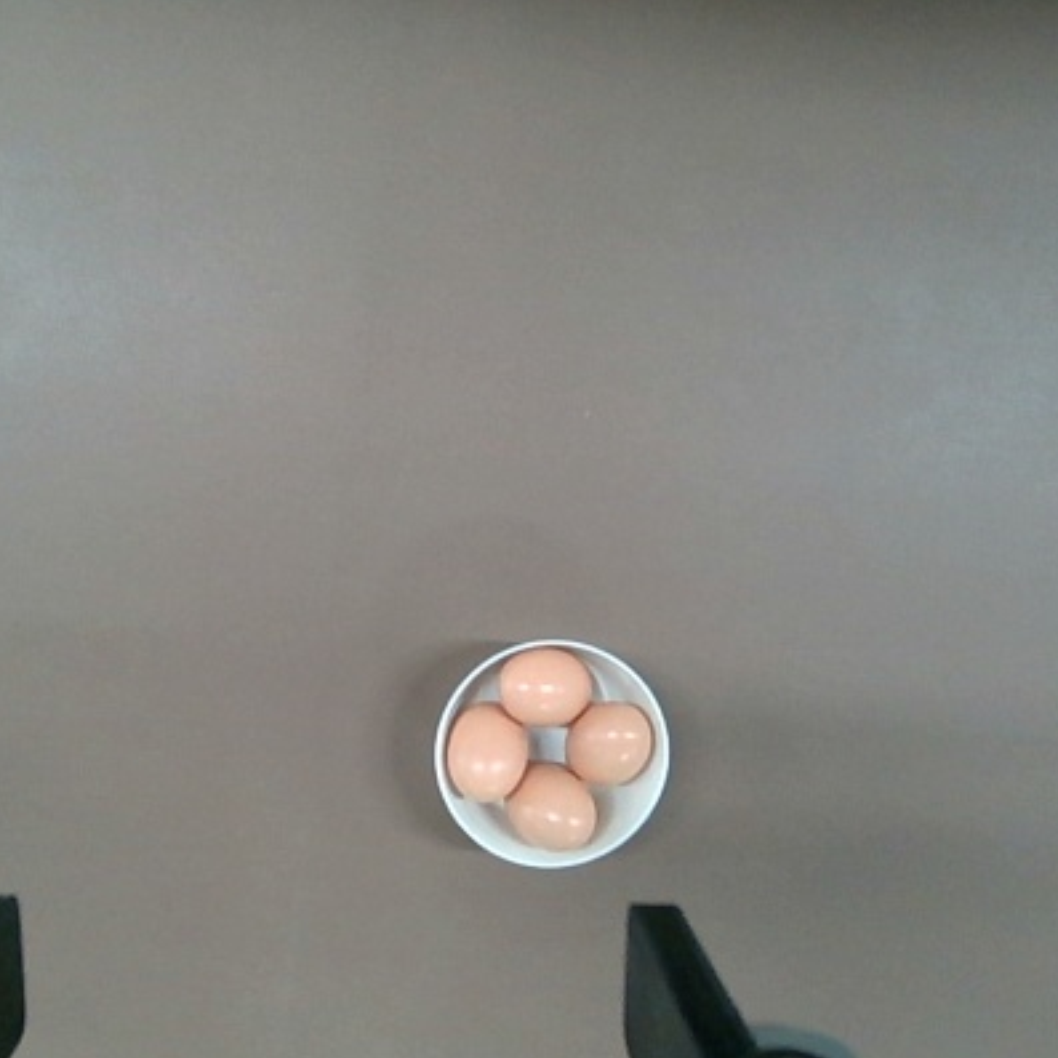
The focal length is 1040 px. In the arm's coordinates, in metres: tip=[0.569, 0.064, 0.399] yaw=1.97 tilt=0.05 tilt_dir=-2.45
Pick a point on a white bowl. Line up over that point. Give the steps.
White bowl: pixel (622, 806)
Spot straight below the gripper: (384, 608)
Gap right in the picture ~ 0.123 m
Gap up in the picture ~ -0.100 m
Picture right, in the arm's axes = (cos(yaw), sin(yaw)) = (cos(1.97), sin(1.97)) = (-0.389, 0.921)
Picture up, in the arm's axes = (-sin(yaw), cos(yaw)) = (-0.921, -0.389)
Move = gap right * picture right + gap up * picture up = 0.123 * (-0.389, 0.921) + (-0.100) * (-0.921, -0.389) = (0.044, 0.152) m
New position = tip + move = (0.569, 0.064) + (0.044, 0.152) = (0.613, 0.216) m
Distance to move = sqrt(0.044**2 + 0.152**2) = 0.158 m
Lined up before the move (within 0.02 m)? 0.158 >= 0.02, so no
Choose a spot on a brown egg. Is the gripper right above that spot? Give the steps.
Brown egg: pixel (486, 744)
Spot straight below the gripper: (384, 608)
Gap right in the picture ~ 0.052 m
Gap up in the picture ~ -0.063 m
Picture right, in the arm's axes = (cos(yaw), sin(yaw)) = (cos(1.97), sin(1.97)) = (-0.389, 0.921)
Picture up, in the arm's axes = (-sin(yaw), cos(yaw)) = (-0.921, -0.389)
Move = gap right * picture right + gap up * picture up = 0.052 * (-0.389, 0.921) + (-0.063) * (-0.921, -0.389) = (0.038, 0.072) m
New position = tip + move = (0.569, 0.064) + (0.038, 0.072) = (0.607, 0.136) m
Distance to move = sqrt(0.038**2 + 0.072**2) = 0.081 m
Lined up (within 0.02 m)? 0.081 >= 0.02, so no
